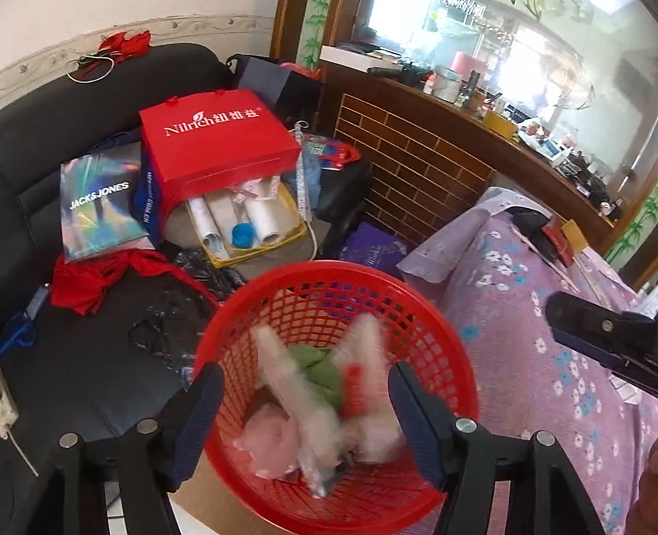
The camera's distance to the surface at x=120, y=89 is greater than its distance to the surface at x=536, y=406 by 33.3 cm.
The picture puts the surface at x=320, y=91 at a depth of 99.8 cm.
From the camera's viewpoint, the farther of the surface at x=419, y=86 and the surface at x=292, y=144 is the surface at x=419, y=86.
